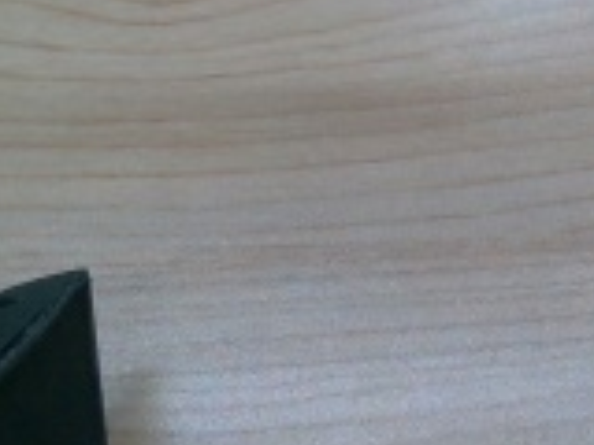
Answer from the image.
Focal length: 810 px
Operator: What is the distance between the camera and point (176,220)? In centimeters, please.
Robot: I'd estimate 11.7 centimeters.
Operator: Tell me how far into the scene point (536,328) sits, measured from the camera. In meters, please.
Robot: Roughly 0.104 meters from the viewpoint.
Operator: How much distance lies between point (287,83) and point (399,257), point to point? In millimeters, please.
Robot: Straight line: 36 millimeters.
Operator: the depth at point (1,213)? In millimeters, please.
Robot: 120 millimeters from the camera.
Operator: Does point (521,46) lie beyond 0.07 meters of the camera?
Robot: yes
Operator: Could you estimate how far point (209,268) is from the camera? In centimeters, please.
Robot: Looks like 11.3 centimeters.
